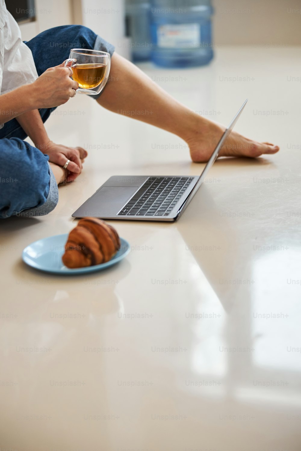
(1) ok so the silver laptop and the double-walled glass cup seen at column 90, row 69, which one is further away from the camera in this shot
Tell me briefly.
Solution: The more distant is the silver laptop.
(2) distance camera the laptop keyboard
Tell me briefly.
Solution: Looks like 5.1 feet.
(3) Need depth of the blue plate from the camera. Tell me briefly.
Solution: Looks like 4.2 feet.
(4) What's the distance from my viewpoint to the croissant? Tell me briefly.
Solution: The depth is 4.0 feet.
